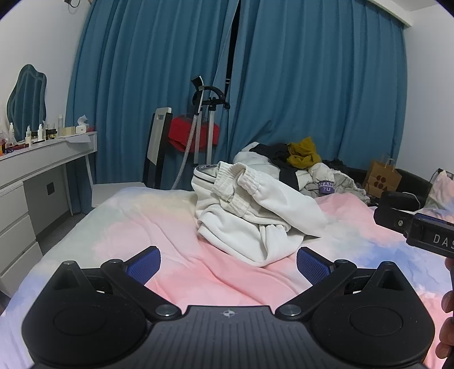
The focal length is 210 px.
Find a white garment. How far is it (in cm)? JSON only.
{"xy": [251, 215], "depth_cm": 46.6}
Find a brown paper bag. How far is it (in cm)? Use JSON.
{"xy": [382, 177], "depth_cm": 144.7}
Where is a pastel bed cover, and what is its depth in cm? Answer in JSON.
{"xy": [196, 273], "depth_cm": 35.0}
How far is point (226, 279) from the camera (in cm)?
34.9
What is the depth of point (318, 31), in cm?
124.7
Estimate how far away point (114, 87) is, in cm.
134.0
